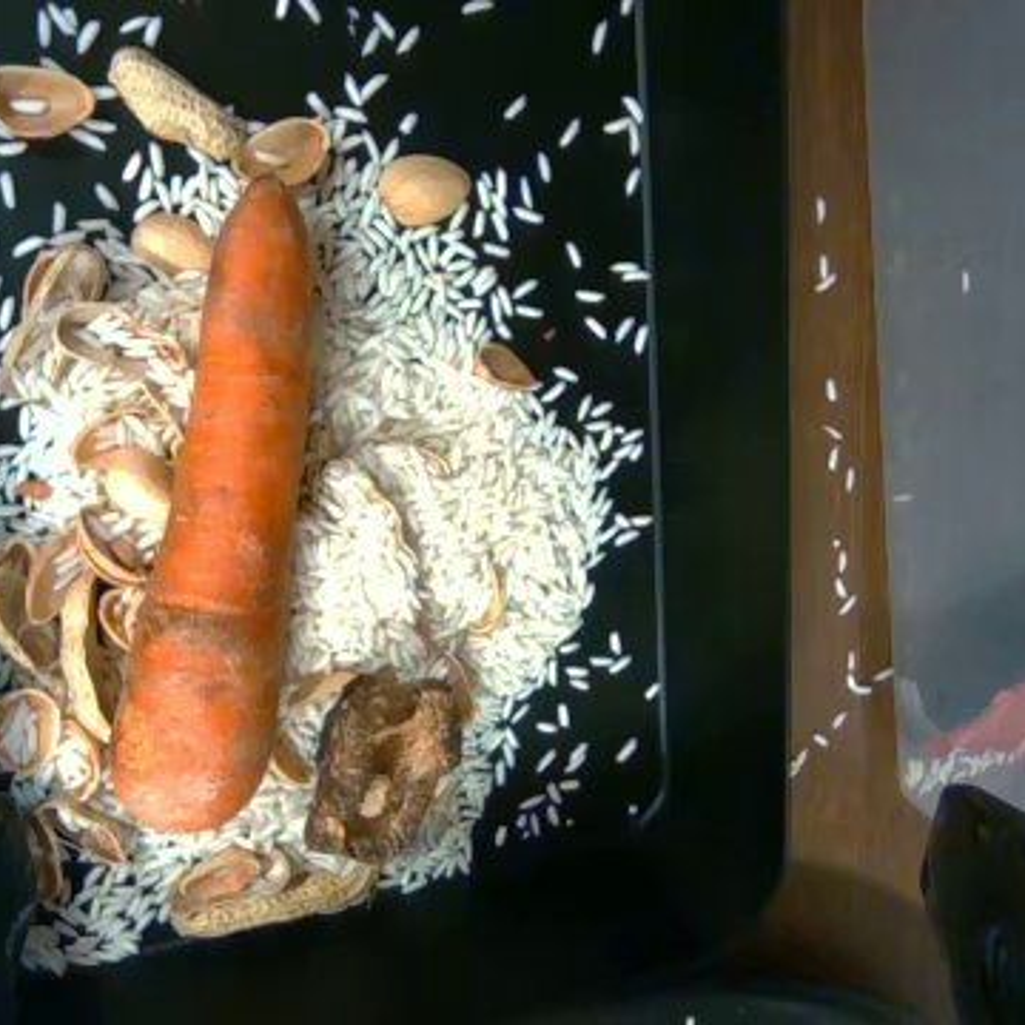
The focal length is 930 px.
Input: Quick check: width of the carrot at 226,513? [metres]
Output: About 0.024 m across.
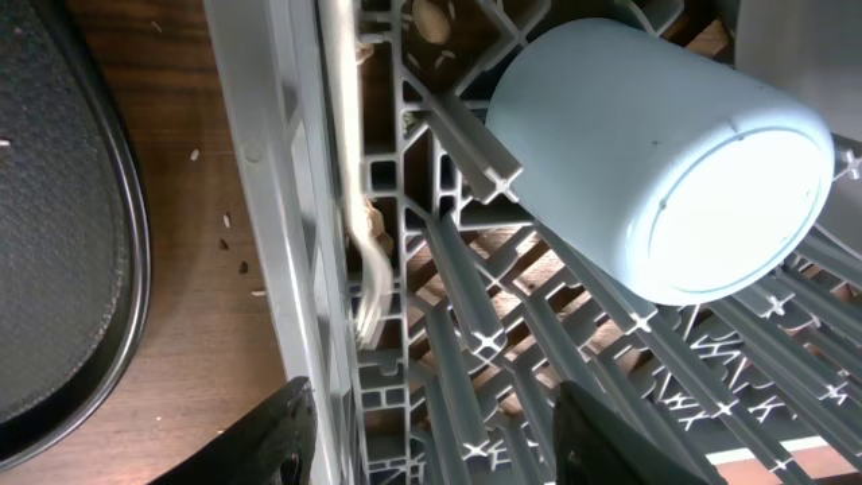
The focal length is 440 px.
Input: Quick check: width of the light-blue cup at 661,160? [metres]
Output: About 0.065 m across.
